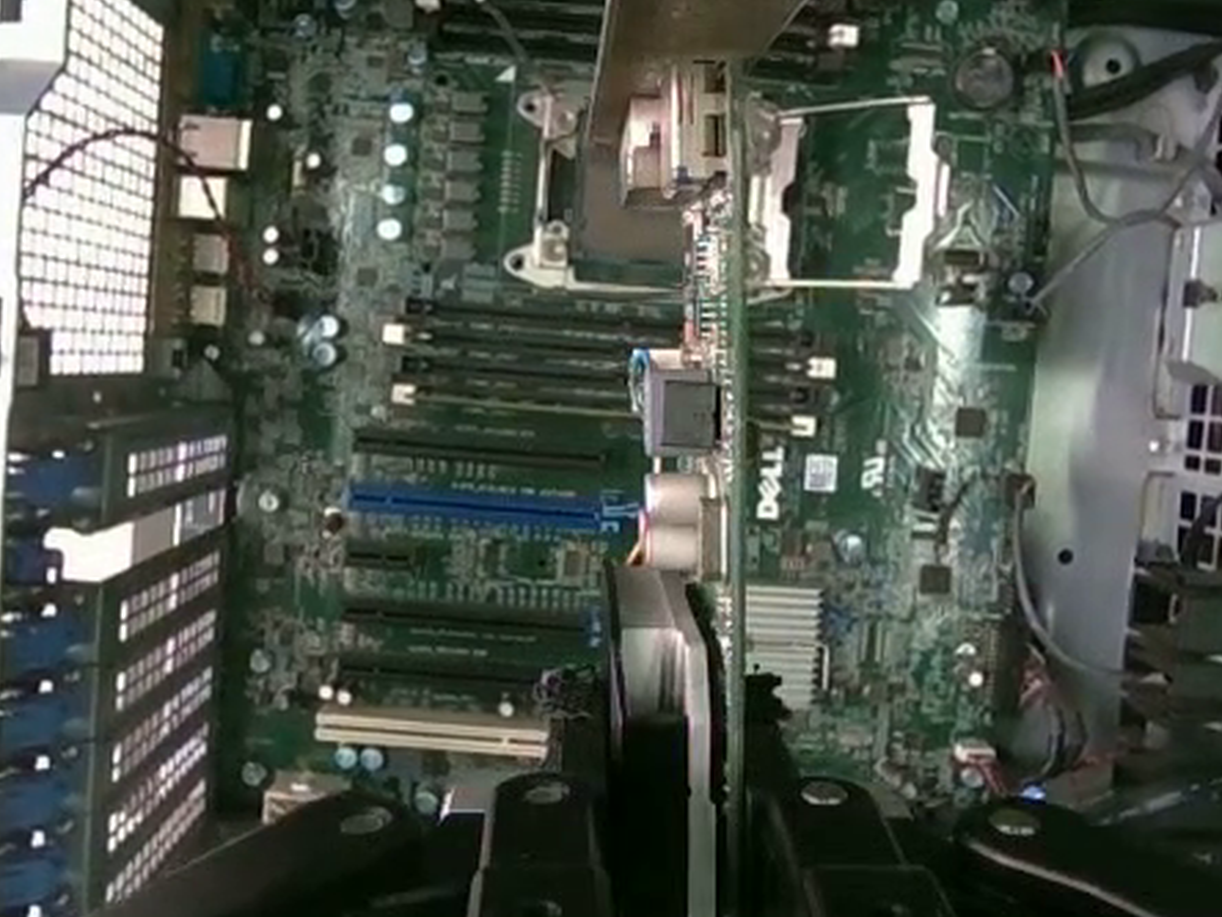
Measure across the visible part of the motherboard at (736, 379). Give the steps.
Actual size ≈ 29.5 cm
Edges: (210, 356), (1026, 393)
Apparent size = √((1026 − 210)² + (393 − 356)²) = 817 px
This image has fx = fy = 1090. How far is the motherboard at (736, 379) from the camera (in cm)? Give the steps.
Depth = focal length × actual size ÷ apparent size = 1090 × 29.5 ÷ 817 = 39.4 cm
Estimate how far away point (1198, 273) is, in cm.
31.2
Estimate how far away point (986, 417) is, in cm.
39.1
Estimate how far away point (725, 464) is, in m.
0.14
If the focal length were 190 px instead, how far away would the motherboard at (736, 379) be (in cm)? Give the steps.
Depth = focal length × actual size ÷ apparent size = 190 × 29.5 ÷ 817 = 6.9 cm
